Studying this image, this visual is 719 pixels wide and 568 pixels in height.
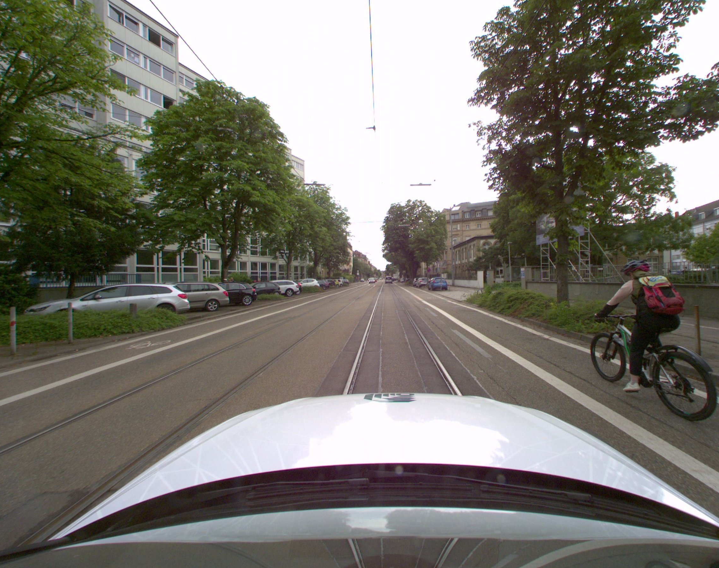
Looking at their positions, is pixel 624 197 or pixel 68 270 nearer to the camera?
pixel 68 270

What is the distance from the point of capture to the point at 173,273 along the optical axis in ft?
92.5

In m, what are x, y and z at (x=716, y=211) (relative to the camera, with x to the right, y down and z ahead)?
(82.65, -16.40, 63.66)

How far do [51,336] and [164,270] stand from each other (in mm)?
26461

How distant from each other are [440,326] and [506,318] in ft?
10.2

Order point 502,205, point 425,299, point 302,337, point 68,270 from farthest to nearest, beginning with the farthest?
point 425,299
point 68,270
point 502,205
point 302,337

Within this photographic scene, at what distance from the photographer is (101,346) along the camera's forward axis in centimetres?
850

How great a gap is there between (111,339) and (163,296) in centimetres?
407

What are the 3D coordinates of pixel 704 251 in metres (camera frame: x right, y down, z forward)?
(57.54, -5.31, 46.22)

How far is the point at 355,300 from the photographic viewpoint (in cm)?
2091

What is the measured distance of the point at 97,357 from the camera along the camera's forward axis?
711cm

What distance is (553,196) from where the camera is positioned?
31.8ft

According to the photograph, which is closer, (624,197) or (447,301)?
(447,301)

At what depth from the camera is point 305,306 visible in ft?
58.5

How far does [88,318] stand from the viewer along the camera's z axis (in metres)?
10.1

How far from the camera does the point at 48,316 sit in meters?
9.63

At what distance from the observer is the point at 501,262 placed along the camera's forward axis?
161ft

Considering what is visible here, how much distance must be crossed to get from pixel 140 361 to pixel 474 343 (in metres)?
6.81

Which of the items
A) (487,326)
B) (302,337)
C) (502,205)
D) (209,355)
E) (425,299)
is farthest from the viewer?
(425,299)

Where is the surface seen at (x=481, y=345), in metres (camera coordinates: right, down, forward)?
(2.71, 1.33, 6.57)

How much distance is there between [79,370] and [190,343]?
84.1 inches

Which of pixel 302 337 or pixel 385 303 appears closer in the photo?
pixel 302 337

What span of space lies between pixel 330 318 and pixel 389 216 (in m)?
46.8
